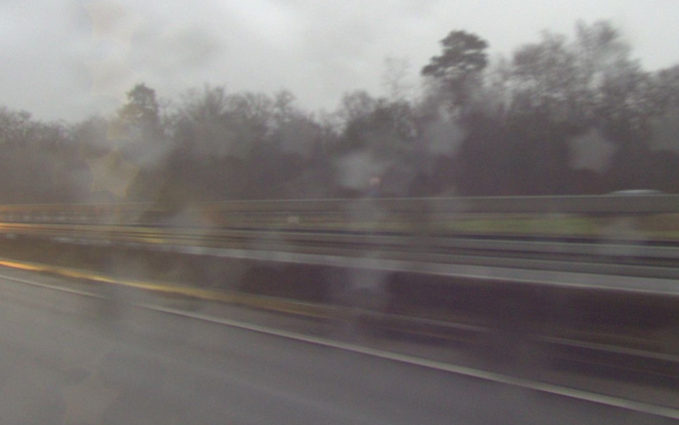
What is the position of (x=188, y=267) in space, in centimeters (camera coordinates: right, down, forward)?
(-286, 101, 1260)

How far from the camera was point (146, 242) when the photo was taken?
1359 centimetres

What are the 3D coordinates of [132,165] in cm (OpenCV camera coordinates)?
(-2127, -481, 6854)

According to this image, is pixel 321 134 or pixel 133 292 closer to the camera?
pixel 133 292

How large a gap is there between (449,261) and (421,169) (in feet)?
161

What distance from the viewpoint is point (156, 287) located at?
11360 millimetres

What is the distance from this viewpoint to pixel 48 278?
14.3 m

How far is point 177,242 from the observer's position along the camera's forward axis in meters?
12.6

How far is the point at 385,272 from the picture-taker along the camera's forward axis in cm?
975

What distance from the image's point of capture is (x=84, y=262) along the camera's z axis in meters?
14.8

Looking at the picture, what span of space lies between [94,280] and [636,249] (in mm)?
10230

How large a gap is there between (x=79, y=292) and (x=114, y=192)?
65.1 m

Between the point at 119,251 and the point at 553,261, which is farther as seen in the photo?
the point at 119,251

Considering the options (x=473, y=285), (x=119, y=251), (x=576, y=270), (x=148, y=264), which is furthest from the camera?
(x=119, y=251)

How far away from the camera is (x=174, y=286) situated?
10990 millimetres

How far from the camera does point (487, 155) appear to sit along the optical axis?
47683 mm

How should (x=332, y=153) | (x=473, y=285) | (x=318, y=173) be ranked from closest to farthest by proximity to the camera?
(x=473, y=285)
(x=332, y=153)
(x=318, y=173)

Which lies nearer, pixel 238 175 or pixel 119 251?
pixel 119 251

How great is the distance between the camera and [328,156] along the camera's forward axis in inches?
2159

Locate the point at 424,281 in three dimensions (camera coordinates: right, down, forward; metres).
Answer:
(1.24, 0.97, 9.21)

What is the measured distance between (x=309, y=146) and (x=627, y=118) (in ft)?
206

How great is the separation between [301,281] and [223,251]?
341cm

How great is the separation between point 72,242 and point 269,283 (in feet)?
31.6
